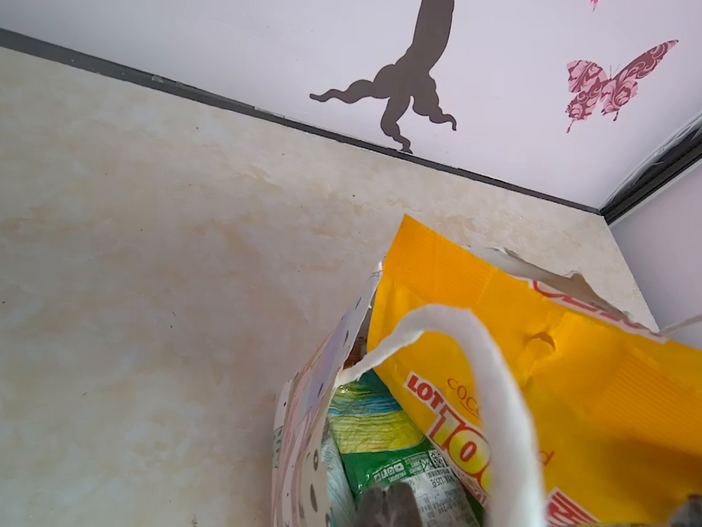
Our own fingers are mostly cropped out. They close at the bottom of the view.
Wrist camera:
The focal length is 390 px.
Seen from the camera, the yellow mango packet at <663, 423> lies at a depth of 0.12 metres.
The left/right displacement of the yellow mango packet at <663, 423> relative to the tool tip is 0.09 metres right.
The straight-line distance between the gripper tips and the green packet at <386, 453> is 0.11 metres.
